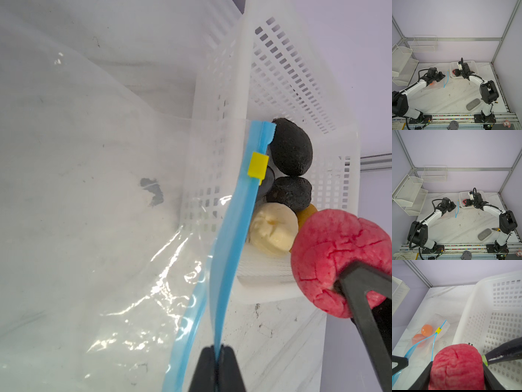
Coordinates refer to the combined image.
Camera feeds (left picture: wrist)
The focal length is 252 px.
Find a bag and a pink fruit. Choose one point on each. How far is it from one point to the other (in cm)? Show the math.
Bag: pixel (42, 232), depth ≈ 18.6 cm
Pink fruit: pixel (339, 251), depth ≈ 15.6 cm
Difference in the image plane ≈ 20.6 cm
Depth difference = 18.6 - 15.6 = 3.0 cm
Distance = √(difference in the image plane² + depth difference²) = √(20.6² + 3.0²) = 20.8 cm
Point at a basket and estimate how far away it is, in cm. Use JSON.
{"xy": [293, 88], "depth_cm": 33.6}
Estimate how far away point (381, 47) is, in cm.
39.5
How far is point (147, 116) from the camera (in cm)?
25.0
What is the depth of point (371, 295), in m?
0.15
